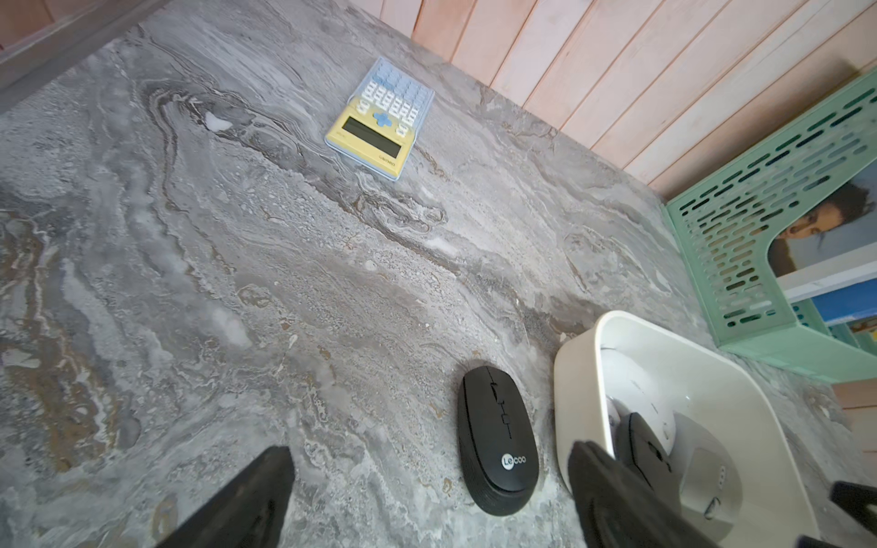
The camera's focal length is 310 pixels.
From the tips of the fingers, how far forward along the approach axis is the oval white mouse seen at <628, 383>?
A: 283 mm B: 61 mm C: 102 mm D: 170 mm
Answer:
D
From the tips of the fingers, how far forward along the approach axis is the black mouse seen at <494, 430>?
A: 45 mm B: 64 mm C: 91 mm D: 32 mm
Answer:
C
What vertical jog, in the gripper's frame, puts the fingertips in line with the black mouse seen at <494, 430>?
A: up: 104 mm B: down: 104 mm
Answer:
B
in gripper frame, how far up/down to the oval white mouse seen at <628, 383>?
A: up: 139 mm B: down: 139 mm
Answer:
B
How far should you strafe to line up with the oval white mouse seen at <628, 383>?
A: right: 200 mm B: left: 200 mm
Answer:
A
